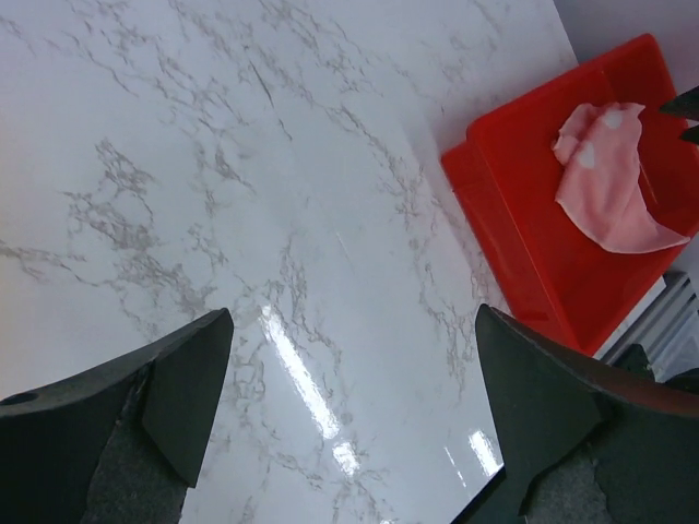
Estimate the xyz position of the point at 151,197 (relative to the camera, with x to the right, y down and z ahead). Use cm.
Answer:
(-16.8, -5.5, 35.1)

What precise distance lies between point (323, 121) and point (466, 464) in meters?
0.401

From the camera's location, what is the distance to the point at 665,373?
2.217ft

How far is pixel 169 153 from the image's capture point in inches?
14.23

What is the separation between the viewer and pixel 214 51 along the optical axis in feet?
1.279

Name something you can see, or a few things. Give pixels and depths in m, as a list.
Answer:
- red tray (513, 228): 0.442 m

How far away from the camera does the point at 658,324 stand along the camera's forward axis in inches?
26.78

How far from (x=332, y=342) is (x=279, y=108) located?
232 mm

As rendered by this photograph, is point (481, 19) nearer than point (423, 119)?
No

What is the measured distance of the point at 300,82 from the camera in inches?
16.85

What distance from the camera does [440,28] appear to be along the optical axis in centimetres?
52.8

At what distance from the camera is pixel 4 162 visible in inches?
12.09

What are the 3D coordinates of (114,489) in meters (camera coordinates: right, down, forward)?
(-0.044, 0.042, 0.078)

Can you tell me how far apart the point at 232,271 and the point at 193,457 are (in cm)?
27.2

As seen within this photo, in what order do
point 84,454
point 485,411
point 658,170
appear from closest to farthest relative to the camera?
point 84,454
point 485,411
point 658,170

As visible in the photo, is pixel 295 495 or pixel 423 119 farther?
pixel 423 119

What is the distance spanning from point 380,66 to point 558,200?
0.302m

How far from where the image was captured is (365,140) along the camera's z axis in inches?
17.96
